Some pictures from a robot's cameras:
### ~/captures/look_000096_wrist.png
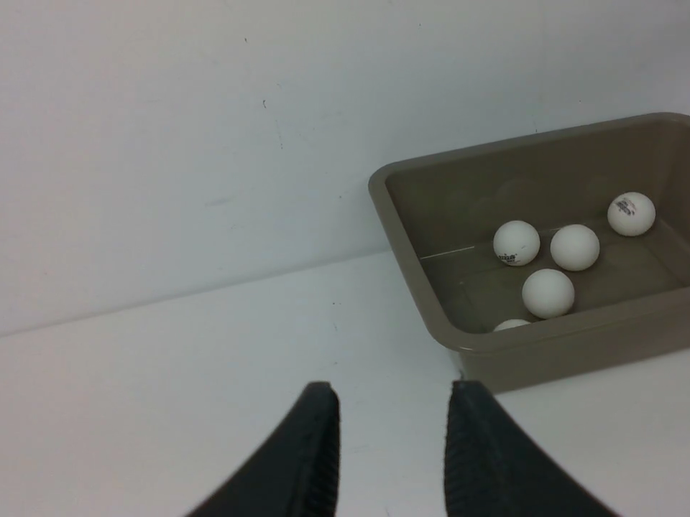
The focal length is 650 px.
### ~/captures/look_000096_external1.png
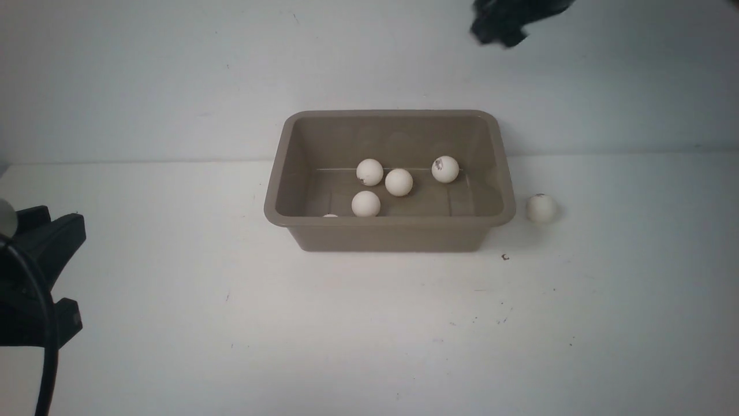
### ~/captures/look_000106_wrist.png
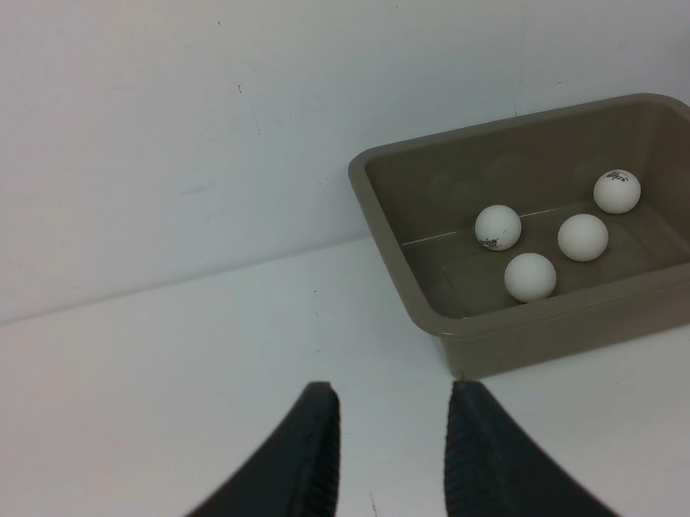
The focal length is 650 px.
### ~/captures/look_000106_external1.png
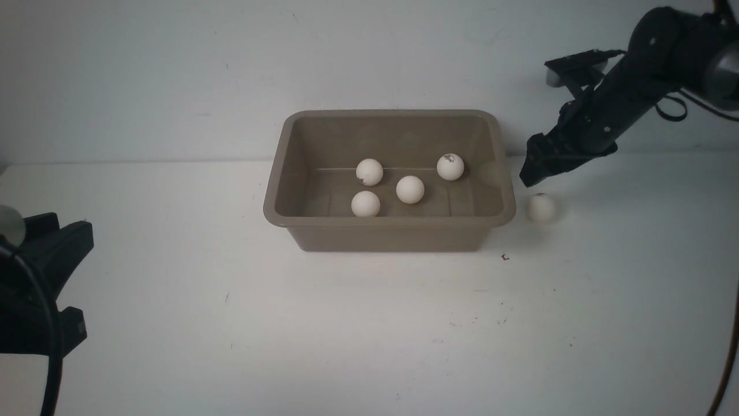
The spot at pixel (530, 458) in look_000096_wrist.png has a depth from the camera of 8.6 centimeters.
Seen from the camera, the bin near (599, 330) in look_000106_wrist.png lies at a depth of 43.9 centimeters.
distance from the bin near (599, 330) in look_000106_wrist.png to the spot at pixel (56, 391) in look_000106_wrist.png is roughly 39.7 centimeters
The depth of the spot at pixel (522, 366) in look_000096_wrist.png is 42.7 centimeters.
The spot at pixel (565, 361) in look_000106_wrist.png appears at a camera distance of 47.1 centimeters.
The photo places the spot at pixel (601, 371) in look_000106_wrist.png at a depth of 46.1 centimeters.
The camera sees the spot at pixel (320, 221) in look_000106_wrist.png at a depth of 58.2 centimeters.
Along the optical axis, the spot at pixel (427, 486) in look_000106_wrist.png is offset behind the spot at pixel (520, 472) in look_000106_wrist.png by 32.4 centimeters.
